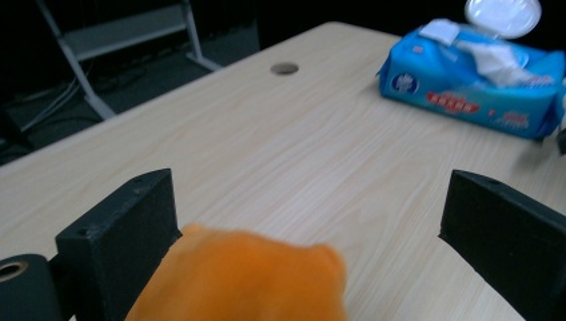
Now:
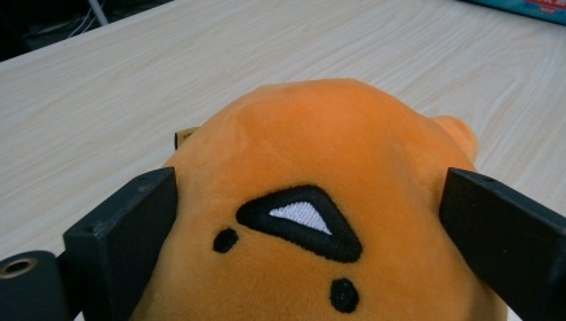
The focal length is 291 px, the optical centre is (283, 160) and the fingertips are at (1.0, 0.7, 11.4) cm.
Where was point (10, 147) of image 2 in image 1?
out of view
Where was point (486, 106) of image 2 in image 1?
[400, 205]
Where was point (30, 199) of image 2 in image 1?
out of view
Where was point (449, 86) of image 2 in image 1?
[371, 186]
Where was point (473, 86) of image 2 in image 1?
[390, 185]
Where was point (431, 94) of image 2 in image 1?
[356, 194]
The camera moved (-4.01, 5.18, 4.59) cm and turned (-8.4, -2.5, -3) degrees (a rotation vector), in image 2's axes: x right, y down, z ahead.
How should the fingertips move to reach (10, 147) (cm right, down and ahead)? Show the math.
Same point in image 1: out of view, so can't triangulate
Estimated depth ≈ 22.3 cm
Right of the camera ≈ -21.2 cm
Down from the camera ≈ -1.0 cm
From the fingertips = (right, down, depth) - fingertips = (-21.2, -1.0, 22.3) - (1.0, 0.7, 11.4) = (-22.2, -1.7, 10.9) cm
Is that point where the fingertips would close? no
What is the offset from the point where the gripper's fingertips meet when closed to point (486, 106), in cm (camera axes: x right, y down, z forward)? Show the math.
Same point in image 1: (400, 205)
Lens distortion: small
Corrected for the turn = (400, 205) rotated by (8.4, 2.5, 3) degrees = (412, 169)
Shift in x = 412 - 486 = -74 px
Pixels from centre = 412 - 283 = 129 px
Depth = (focal length · move right - pixels from centre · move ahead) / shift = (291 · (-4.01) - 129 · 4.59) / (-74) = (-1166.91 - 592.11) / (-74) = -1759.02 / (-74) = 23.8 cm
Right of the camera ≈ 16.8 cm
Down from the camera ≈ -4.5 cm
From the fingertips = (right, down, depth) - fingertips = (16.8, -4.5, 23.8) - (1.0, 0.7, 11.4) = (15.8, -5.2, 12.4) cm
Is that point where the fingertips would close? no
